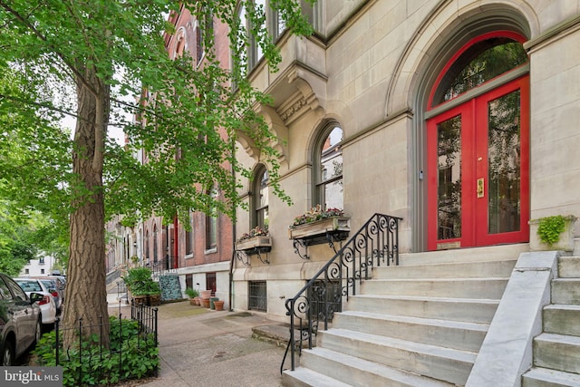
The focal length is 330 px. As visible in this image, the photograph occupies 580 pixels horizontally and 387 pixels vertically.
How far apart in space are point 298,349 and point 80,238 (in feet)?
13.3

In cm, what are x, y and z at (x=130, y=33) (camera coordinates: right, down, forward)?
(-206, -208, 422)

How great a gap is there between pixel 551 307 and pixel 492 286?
0.76 meters

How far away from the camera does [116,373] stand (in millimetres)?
4812

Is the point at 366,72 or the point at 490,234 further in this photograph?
the point at 366,72

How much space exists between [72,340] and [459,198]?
6715 millimetres

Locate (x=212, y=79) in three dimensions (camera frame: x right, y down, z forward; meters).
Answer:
(-1.47, -2.17, 6.19)

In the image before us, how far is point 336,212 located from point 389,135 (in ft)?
6.61

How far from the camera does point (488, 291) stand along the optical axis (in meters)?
3.66

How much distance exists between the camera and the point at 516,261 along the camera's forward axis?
376 cm

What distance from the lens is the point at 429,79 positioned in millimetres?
5988

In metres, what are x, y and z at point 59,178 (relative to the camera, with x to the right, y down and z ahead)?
(-3.72, -0.23, 5.27)

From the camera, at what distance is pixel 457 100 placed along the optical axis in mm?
5539

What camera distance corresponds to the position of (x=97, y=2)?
359 centimetres

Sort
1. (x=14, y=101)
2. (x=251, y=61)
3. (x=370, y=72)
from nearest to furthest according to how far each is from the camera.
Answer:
(x=14, y=101)
(x=370, y=72)
(x=251, y=61)

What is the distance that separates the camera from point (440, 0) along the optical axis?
5.57 m

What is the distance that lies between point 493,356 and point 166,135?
5.57 m

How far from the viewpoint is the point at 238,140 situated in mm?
10203

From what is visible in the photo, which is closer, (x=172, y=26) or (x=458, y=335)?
(x=458, y=335)

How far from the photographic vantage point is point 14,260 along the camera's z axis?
98.5 feet

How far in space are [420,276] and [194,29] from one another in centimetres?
1683

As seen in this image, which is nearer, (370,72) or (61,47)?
(61,47)

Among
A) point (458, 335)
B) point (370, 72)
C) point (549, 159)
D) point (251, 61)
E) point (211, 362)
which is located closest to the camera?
point (458, 335)
